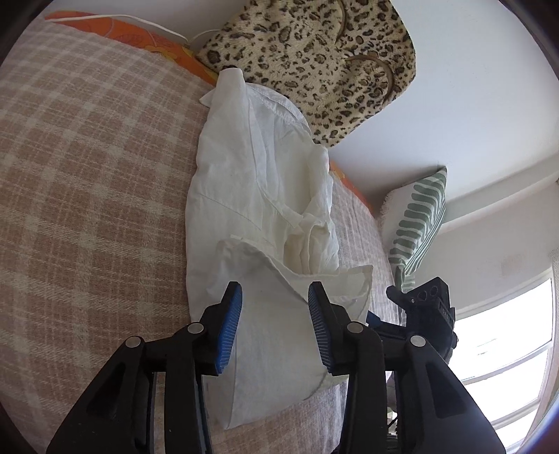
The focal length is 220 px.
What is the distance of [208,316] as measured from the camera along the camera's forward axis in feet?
0.277

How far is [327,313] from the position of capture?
0.088 meters

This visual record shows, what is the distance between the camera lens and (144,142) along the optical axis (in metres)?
0.154

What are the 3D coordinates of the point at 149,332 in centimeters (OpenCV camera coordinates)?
(-8.8, 7.0, 11.8)

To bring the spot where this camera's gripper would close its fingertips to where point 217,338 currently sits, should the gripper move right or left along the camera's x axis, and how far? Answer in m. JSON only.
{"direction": "left", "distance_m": 0.022}

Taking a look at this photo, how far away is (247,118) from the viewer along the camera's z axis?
0.217 metres

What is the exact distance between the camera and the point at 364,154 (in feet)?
2.067

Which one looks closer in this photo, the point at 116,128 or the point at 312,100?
the point at 116,128

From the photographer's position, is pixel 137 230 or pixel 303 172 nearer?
pixel 137 230

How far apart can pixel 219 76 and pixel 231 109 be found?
2.97 inches

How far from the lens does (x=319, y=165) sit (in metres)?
0.342

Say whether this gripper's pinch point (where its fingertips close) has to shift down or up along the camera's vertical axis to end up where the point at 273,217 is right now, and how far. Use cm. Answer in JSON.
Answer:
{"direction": "up", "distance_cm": 4.9}

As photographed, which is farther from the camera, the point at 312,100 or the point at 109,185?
the point at 312,100

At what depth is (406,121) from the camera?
48.8 centimetres

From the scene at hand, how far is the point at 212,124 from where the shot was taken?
200mm

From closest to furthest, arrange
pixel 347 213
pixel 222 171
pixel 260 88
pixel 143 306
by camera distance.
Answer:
pixel 143 306 < pixel 222 171 < pixel 260 88 < pixel 347 213

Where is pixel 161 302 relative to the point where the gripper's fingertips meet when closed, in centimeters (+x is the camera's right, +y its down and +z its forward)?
(-8.2, 1.6, 0.3)

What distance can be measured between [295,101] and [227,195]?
282 mm

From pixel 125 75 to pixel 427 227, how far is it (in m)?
1.093

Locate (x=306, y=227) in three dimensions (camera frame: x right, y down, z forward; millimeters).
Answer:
(32, -5, 232)

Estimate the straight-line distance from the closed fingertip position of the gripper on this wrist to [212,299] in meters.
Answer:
0.047

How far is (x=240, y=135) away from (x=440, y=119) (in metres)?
0.665

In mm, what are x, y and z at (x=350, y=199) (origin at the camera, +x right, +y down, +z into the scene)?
(202, -85, 556)

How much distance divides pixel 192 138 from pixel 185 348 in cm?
20.4

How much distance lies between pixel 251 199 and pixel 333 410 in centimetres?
30.0

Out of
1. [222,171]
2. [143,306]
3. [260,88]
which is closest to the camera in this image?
[143,306]

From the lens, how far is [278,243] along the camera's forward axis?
22.4cm
